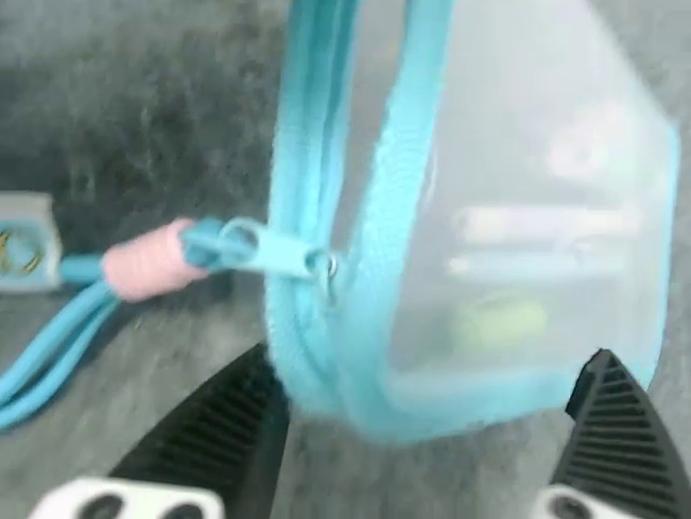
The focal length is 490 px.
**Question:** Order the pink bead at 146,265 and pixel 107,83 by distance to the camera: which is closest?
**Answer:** The pink bead at 146,265.

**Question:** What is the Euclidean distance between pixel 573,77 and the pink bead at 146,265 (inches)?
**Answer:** 8.6in.

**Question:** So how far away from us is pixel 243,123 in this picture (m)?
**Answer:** 0.169m.

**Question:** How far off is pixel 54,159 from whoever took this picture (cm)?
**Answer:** 14.4cm.

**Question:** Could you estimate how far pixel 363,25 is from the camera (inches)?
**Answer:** 7.5in.

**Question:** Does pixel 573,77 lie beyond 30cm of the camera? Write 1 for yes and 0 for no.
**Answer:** 0

